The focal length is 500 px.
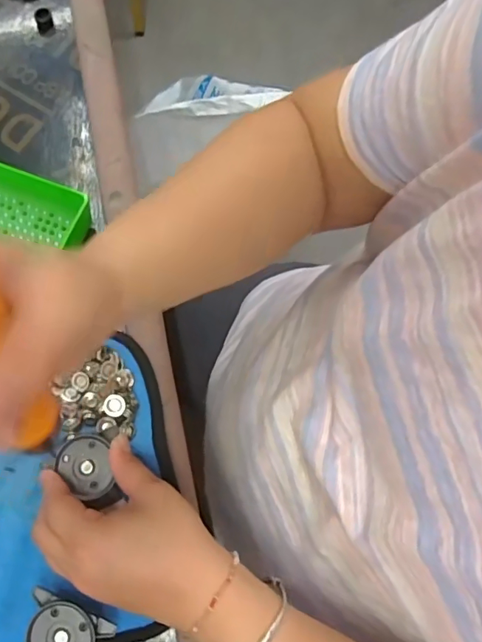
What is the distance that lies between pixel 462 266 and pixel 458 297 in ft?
0.04

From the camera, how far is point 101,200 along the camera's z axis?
15.70 inches

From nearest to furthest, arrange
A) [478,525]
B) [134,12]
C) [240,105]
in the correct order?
1. [478,525]
2. [240,105]
3. [134,12]

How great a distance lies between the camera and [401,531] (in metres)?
0.26

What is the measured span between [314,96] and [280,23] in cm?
140.2

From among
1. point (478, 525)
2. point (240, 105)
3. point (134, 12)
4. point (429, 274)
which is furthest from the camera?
point (134, 12)

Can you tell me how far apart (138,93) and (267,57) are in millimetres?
398

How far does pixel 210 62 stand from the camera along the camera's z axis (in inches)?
60.36

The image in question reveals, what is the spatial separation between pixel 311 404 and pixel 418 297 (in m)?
0.10

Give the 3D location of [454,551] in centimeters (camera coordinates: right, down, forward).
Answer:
(9.1, 10.3, 23.0)

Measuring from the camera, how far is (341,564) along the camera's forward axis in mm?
316

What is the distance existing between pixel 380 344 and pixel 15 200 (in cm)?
30.2

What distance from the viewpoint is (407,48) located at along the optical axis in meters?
0.27

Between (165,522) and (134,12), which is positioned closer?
(165,522)

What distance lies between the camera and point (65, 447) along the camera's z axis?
1.050 ft

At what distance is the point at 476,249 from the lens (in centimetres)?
23.0

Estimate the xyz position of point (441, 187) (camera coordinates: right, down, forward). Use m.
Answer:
(0.094, -0.064, 0.264)

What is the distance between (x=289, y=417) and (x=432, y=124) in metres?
0.18

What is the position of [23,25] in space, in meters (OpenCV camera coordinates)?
(-0.207, -0.276, 0.455)

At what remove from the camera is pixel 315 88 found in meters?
0.31

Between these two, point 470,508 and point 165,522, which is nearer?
point 470,508

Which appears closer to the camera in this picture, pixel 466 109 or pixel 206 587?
pixel 466 109

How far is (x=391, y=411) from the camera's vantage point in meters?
0.26
